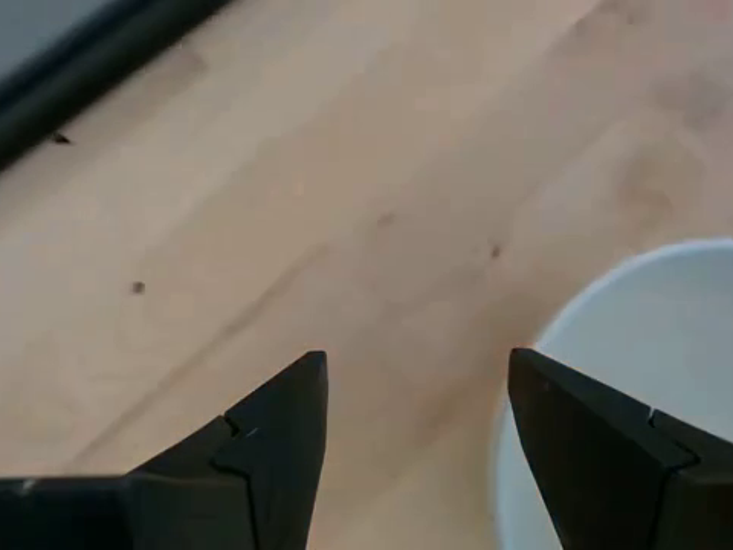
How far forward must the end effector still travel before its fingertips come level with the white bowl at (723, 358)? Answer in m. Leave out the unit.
0.074
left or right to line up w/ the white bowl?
right
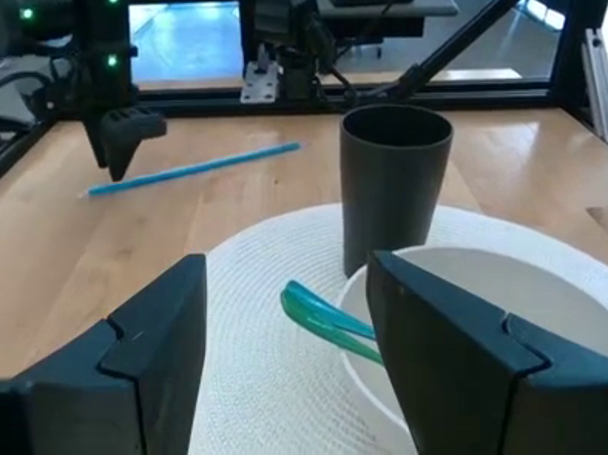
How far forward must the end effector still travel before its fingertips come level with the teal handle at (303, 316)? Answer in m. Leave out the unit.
0.114
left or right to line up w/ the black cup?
right
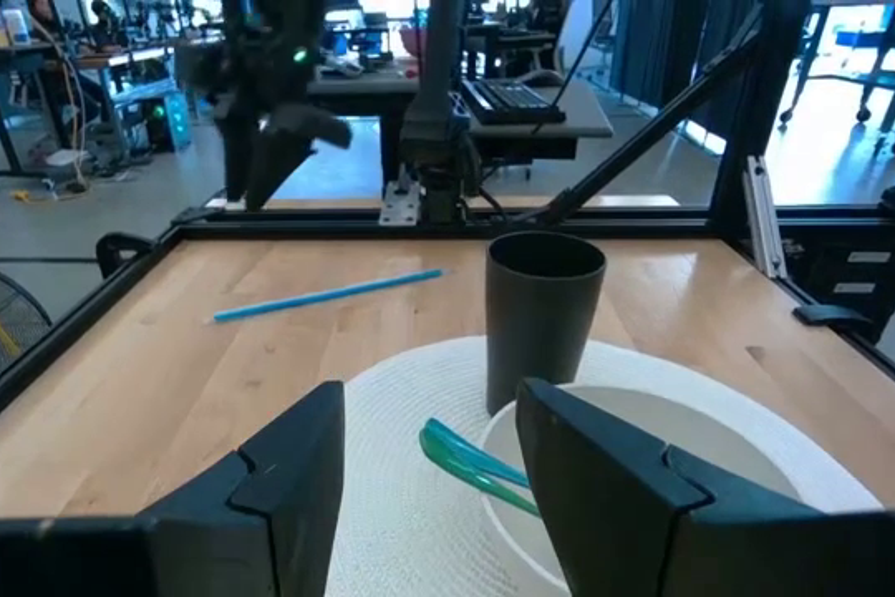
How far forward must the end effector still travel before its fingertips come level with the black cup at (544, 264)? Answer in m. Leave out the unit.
0.272
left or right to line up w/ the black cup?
right
